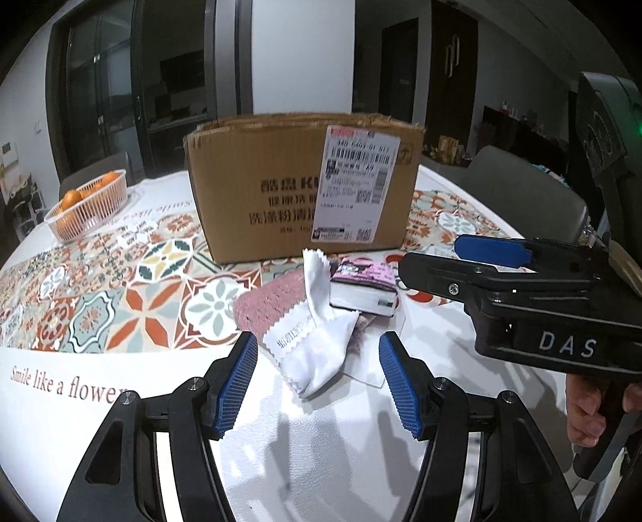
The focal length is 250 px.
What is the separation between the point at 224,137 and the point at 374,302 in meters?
0.185

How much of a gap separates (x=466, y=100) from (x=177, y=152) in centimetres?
361.1

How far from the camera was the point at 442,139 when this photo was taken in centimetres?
198.3

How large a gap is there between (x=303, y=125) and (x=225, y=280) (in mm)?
174

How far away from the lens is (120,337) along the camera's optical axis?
0.610 ft

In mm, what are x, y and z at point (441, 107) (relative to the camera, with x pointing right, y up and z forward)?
(1280, 1724, 1896)

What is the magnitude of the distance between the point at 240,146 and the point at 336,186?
9.9 cm

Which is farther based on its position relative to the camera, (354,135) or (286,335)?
(354,135)

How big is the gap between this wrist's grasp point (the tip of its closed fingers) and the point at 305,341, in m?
0.030

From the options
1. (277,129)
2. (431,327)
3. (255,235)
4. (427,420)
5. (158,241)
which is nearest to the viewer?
(427,420)

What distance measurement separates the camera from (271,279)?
25.6 centimetres

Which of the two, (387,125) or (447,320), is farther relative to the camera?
(447,320)

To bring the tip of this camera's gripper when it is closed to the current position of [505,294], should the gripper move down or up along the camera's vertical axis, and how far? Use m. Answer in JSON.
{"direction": "up", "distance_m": 0.027}

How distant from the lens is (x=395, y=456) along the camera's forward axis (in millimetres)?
126

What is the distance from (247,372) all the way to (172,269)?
228 mm

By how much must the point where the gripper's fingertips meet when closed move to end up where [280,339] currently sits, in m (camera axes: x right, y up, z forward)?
(-0.026, -0.011, 0.035)

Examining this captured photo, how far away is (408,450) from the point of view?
0.421ft

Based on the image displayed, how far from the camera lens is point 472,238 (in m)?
0.148

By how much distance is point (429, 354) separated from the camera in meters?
0.187

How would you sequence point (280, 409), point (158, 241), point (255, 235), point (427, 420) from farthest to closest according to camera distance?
point (158, 241) > point (255, 235) > point (280, 409) > point (427, 420)

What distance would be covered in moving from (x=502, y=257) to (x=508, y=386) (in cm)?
12.4

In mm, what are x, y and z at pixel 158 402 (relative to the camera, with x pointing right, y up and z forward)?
(-58, -47, 67)

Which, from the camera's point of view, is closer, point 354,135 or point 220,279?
point 354,135

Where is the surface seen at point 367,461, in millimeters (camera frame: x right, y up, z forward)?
(32, -123, 125)

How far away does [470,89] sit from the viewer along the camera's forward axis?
5.705 feet

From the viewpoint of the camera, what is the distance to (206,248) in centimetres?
29.9

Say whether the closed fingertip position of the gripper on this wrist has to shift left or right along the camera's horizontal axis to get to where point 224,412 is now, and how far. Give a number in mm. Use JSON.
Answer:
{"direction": "left", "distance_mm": 32}
